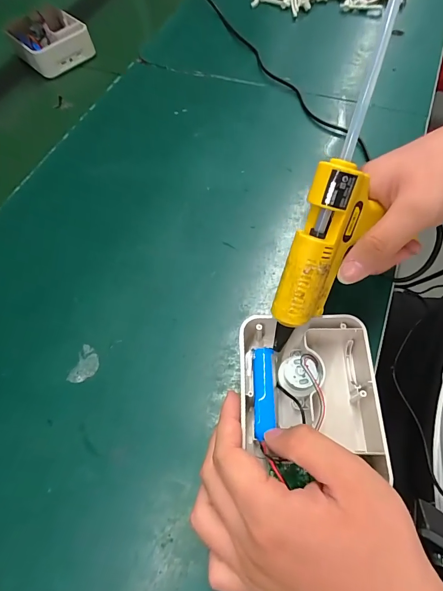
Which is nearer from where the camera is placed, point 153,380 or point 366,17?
point 153,380

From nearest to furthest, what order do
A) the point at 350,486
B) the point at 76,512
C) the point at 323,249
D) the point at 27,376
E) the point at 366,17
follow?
the point at 350,486, the point at 323,249, the point at 76,512, the point at 27,376, the point at 366,17

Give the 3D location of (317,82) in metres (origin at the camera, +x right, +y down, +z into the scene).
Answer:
(0.163, -0.360, 0.568)

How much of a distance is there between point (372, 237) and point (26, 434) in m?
0.311

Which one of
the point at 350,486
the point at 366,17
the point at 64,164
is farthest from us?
the point at 366,17

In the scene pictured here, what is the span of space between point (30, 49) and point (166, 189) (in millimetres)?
352

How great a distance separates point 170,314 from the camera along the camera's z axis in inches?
12.92

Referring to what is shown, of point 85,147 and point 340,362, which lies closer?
point 340,362

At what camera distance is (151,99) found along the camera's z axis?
1.585 ft

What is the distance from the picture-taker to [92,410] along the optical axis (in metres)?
0.295

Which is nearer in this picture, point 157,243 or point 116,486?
point 116,486

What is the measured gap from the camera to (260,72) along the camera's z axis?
0.493 meters

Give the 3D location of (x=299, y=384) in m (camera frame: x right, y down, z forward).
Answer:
(0.058, 0.065, 0.253)

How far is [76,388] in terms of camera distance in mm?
305

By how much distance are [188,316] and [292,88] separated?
14.42 inches

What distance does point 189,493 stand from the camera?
260 millimetres

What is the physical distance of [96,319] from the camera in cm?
33.3

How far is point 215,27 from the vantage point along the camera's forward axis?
0.563 meters

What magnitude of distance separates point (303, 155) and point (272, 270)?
0.177 m

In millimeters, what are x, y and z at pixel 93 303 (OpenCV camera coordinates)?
(-126, 8, 342)

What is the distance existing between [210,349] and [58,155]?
334 millimetres

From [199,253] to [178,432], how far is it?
17.3 cm

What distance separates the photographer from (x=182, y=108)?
0.472 metres
